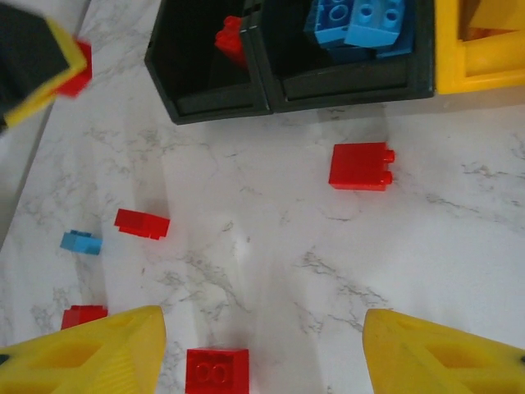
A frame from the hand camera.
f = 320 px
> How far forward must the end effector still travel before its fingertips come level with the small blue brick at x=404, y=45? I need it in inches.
around 6.5 inches
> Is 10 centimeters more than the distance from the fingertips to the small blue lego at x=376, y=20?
no
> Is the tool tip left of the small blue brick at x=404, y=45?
yes
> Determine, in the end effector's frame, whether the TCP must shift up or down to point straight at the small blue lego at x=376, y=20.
up
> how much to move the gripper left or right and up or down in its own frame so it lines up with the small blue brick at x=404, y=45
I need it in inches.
right: 3.6 inches / up: 3.0 inches
